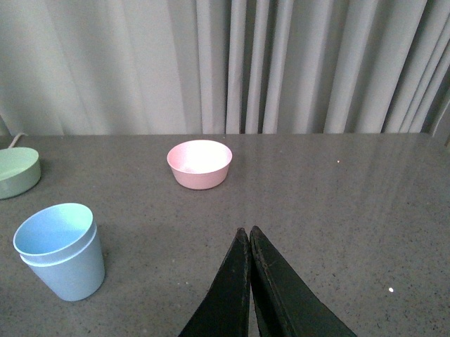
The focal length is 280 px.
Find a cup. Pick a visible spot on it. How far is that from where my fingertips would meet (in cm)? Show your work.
Where the fingertips would meet: at (247, 234), depth ≈ 10.0 cm
Cup: at (57, 241), depth ≈ 33.6 cm
Ahead = object depth − fingertip depth = 33.6 − 10.0 = 23.6 cm
Right of the fingertips ≈ -21.1 cm
Down from the fingertips ≈ 6.3 cm
Straight-line distance = √(ahead² + right² + down²) = √(23.6² + (-21.1)² + 6.3²) = 32.3 cm
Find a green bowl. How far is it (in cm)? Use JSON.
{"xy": [19, 161], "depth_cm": 55.0}
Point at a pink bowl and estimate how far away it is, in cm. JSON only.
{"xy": [199, 163], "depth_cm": 56.8}
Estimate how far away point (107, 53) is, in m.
0.600
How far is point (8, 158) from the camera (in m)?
0.546
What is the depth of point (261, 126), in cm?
70.8
